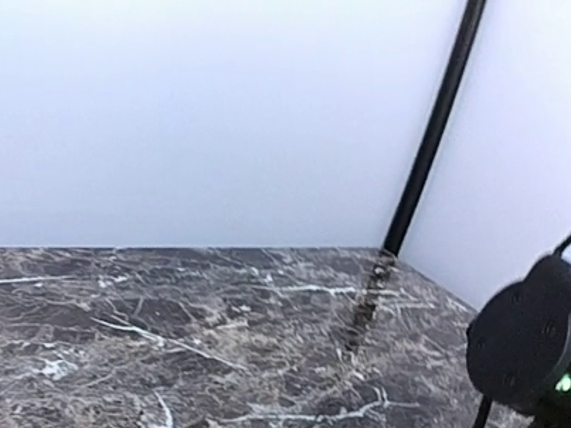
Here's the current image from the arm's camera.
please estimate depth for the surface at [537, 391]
~16.7 cm
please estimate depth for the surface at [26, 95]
~53.0 cm
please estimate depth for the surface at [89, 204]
~63.4 cm
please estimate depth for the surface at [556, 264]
~19.1 cm
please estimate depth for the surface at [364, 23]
~79.3 cm
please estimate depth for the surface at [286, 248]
~82.8 cm
